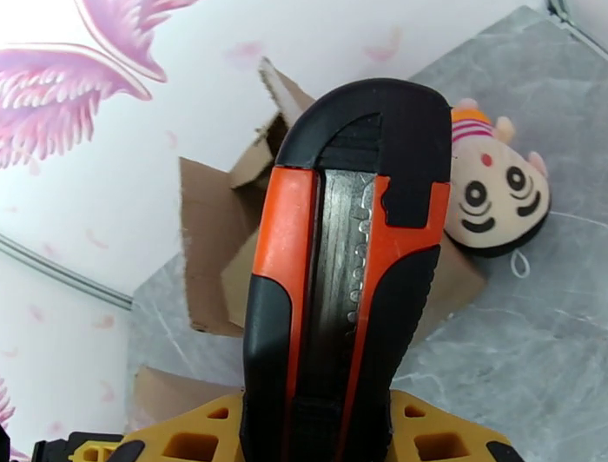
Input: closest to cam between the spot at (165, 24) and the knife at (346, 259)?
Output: The knife at (346, 259).
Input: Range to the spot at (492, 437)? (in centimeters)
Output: 6.1cm.
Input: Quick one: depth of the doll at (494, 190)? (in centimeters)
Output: 26.1cm.
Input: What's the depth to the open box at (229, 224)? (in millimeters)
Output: 346mm.
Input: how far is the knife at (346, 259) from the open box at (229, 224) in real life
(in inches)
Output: 11.3in.
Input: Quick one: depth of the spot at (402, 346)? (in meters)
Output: 0.072m.
